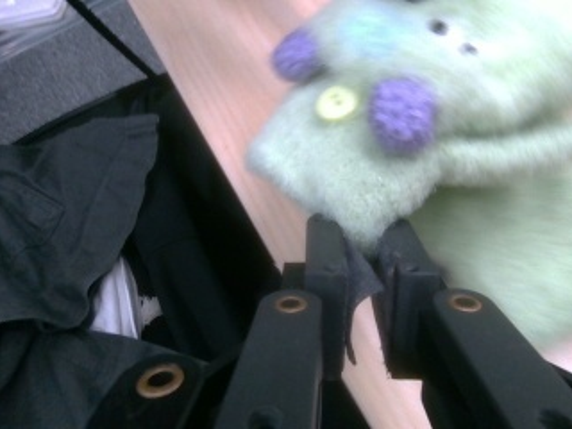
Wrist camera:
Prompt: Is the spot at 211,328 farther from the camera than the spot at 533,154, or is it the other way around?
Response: The spot at 211,328 is further.

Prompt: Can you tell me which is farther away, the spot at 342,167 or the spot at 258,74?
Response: The spot at 258,74 is further.

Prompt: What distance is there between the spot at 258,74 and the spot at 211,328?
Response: Approximately 0.137 metres.

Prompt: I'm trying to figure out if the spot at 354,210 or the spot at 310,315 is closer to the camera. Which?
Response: The spot at 310,315 is closer to the camera.

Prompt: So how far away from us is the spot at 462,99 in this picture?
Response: It's 0.080 metres away.

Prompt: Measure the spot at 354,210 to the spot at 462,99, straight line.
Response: My estimate is 0.033 metres.

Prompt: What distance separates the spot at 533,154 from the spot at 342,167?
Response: I'd say 0.043 metres.

